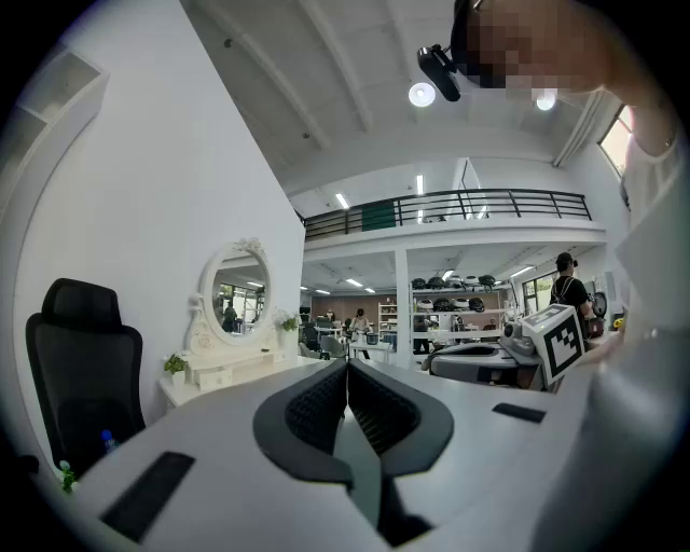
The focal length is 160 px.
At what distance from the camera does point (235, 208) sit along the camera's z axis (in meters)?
0.952

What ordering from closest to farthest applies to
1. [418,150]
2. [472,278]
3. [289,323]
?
[289,323] < [472,278] < [418,150]

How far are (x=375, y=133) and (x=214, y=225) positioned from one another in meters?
4.680

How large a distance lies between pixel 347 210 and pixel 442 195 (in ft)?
7.896

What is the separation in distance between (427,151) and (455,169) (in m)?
1.219

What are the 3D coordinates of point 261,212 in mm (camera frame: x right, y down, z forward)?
(-679, -514, 1193)

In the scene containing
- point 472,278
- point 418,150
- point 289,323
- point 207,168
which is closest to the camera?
point 207,168

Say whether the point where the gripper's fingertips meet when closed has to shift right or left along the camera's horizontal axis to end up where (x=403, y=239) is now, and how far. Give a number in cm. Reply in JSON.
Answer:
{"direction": "right", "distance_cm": 121.0}

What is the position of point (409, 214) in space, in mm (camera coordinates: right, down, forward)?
(1524, -1466, 3560)

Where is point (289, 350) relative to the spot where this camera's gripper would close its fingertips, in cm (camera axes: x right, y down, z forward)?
(-49.6, 61.2, 120.9)

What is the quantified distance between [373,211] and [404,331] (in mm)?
2830

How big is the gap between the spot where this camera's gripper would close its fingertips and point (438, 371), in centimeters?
14.2

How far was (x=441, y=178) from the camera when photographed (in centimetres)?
421.5

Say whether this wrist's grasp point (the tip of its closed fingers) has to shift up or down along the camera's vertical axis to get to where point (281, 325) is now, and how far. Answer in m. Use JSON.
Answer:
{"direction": "down", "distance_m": 0.354}

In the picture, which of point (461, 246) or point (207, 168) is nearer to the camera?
point (207, 168)

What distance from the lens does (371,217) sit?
12.327 feet

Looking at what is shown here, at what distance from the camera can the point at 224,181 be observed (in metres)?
0.857

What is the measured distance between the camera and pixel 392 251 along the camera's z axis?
3331mm

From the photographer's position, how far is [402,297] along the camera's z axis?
3002 millimetres

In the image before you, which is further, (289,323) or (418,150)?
(418,150)

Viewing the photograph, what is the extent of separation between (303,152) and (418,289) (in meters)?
4.947

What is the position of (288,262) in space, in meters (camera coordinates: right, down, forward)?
(-0.537, -0.127, 1.496)

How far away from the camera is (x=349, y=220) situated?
4.123m

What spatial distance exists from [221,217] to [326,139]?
4570mm

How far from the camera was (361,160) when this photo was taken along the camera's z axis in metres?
4.097

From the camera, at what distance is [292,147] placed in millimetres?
3959

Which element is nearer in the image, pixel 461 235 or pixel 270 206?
pixel 270 206
